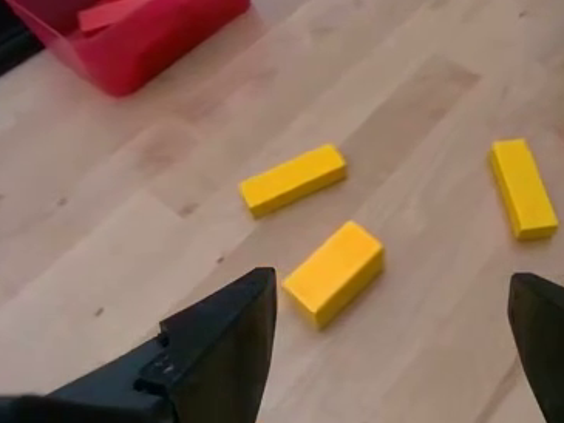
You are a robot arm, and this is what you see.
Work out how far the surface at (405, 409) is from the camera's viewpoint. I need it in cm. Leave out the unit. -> 27.6
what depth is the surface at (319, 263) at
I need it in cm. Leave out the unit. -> 30.3
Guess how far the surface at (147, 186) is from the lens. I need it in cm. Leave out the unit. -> 39.4
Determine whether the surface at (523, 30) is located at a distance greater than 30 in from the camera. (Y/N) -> N
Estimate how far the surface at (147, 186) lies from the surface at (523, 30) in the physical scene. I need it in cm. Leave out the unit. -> 34.9
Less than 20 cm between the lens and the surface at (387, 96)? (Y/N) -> N
